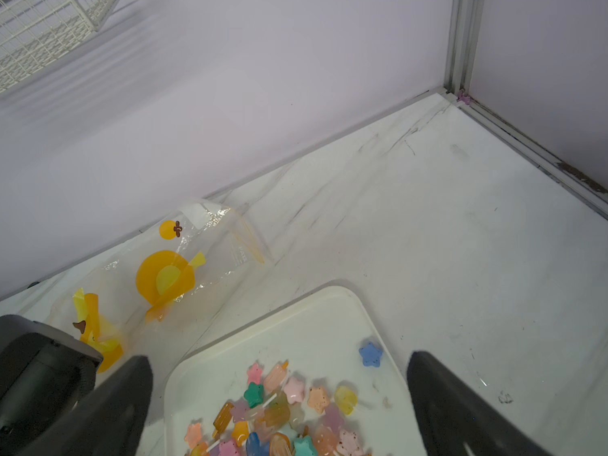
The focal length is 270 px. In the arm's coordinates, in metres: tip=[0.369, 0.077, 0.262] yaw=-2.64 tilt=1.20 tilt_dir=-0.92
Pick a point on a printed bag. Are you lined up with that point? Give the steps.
Printed bag: at (165, 278)
Where the gripper would land, going straight down: (364, 430)
Error right in the image ≈ -0.250 m
Error up in the image ≈ 0.172 m
Image right, in the arm's axes = (cos(yaw), sin(yaw)) = (cos(-2.64), sin(-2.64)) = (-0.877, -0.481)
Image up, in the arm's axes = (-sin(yaw), cos(yaw)) = (0.481, -0.877)
Move = error right × image right + error up × image up = -0.250 × (-0.877, -0.481) + 0.172 × (0.481, -0.877) = (0.302, -0.031) m
Goal = tip + move = (0.369, 0.077) + (0.302, -0.031) = (0.671, 0.046) m
Length of the move = √(0.302² + (-0.031)²) = 0.304 m
Lined up (within 0.02 m)? 0.304 ≥ 0.02, so no
